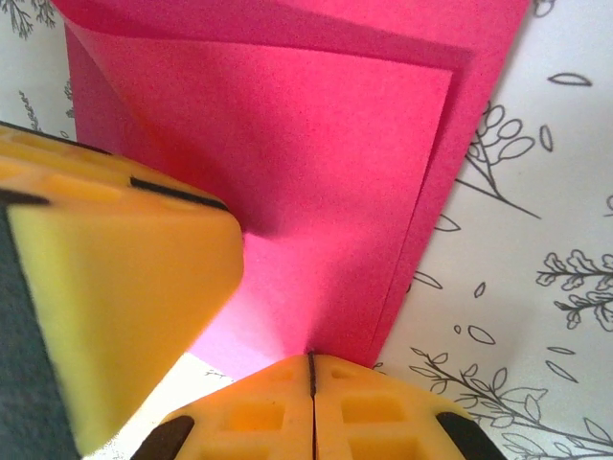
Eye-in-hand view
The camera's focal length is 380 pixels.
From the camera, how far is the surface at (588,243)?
2.2 in

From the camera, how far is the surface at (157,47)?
3.0 in

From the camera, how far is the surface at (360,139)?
2.5 in

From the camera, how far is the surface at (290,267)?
3.2 in

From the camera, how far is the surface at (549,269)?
2.4 in

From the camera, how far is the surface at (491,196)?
2.4 in

